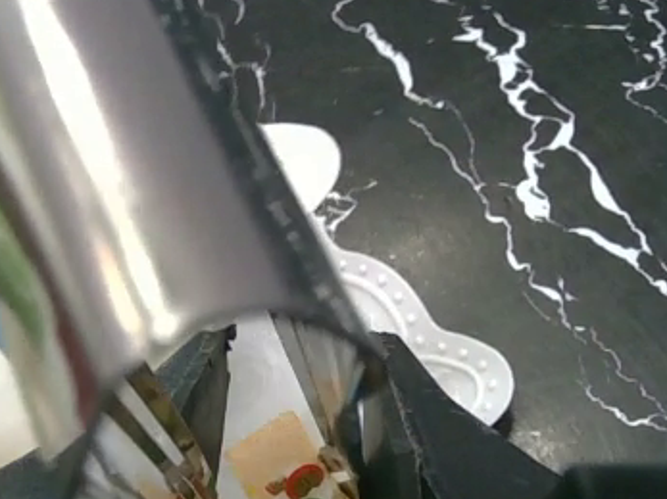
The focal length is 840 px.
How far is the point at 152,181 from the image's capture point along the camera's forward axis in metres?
0.105

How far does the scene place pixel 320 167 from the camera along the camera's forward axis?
0.382 meters

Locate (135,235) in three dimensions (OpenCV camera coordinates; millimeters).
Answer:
(-25, -2, 104)

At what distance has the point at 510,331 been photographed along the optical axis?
33.1 centimetres

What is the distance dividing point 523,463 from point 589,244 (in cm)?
26.7

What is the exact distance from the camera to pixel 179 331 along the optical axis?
10.1 centimetres

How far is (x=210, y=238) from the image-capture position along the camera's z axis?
10.6 centimetres

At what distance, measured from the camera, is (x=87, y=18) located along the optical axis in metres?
0.109

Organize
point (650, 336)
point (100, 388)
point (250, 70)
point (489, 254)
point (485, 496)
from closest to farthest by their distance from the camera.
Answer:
point (485, 496) → point (100, 388) → point (650, 336) → point (489, 254) → point (250, 70)

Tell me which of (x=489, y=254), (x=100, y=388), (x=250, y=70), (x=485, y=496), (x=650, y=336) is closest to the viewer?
(x=485, y=496)

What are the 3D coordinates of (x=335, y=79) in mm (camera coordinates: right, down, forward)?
(1, -82, 404)

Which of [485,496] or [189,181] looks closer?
[485,496]

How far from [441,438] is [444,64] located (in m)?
0.323

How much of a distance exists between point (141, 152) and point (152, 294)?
0.018m

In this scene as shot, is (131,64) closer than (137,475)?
No

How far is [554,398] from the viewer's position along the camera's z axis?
1.036ft

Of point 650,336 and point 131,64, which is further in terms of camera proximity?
point 650,336

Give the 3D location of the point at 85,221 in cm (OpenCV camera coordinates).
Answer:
(-3.1, -0.3, 10.4)

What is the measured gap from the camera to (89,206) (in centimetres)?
10.4

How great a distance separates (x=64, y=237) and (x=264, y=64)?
0.325 metres

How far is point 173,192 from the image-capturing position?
0.347 ft
